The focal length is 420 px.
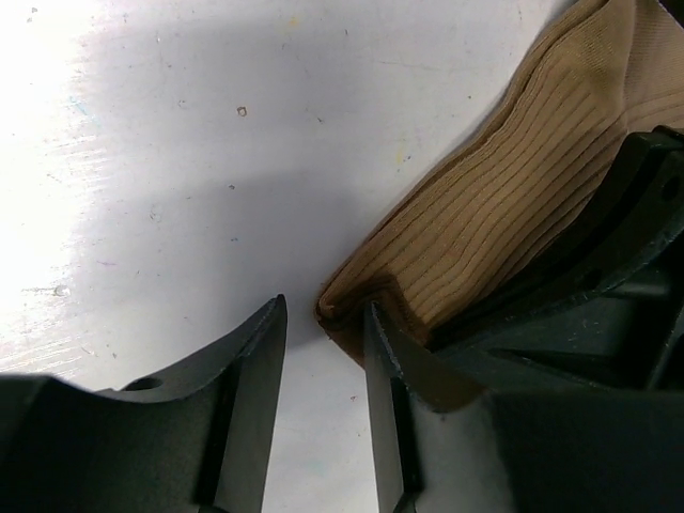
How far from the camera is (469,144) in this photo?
160 mm

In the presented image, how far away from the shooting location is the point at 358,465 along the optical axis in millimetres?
203

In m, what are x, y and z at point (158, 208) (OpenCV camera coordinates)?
(-0.054, -0.015, 0.124)

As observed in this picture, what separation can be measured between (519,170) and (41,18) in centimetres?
16.3

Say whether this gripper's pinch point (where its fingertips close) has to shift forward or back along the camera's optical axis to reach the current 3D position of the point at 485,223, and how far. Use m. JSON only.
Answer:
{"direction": "forward", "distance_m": 0.023}

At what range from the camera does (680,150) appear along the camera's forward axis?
0.427ft

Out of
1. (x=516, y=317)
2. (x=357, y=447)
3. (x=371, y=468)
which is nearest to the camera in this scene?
(x=371, y=468)

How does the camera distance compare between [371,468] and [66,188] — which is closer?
[371,468]

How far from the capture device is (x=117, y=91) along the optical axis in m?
0.11

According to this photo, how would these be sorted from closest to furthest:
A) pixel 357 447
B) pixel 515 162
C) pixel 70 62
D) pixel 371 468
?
pixel 371 468 → pixel 70 62 → pixel 515 162 → pixel 357 447

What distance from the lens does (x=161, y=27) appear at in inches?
4.24

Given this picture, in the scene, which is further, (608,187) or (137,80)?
(608,187)

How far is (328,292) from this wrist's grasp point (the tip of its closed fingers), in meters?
0.007

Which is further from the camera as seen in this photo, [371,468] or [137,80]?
[137,80]

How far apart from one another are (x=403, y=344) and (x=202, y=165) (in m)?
0.08

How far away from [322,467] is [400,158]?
5.62 inches

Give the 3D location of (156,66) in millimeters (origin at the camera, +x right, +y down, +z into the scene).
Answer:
(-49, -51, 111)

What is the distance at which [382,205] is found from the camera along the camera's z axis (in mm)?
154

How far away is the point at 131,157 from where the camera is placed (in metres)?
0.12

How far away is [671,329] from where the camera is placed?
0.401ft

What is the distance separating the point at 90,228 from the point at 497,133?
0.14 metres

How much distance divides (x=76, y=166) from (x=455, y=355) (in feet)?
0.47

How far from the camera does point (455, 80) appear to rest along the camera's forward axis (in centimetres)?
14.8

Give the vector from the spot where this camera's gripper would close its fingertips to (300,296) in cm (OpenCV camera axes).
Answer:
(-0.9, -0.4, 0.6)

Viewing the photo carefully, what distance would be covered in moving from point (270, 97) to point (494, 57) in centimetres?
8.5

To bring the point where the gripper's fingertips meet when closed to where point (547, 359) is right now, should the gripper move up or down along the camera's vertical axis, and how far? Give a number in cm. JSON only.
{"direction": "down", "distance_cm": 1.9}

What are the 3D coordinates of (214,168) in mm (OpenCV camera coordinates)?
(-38, -27, 126)
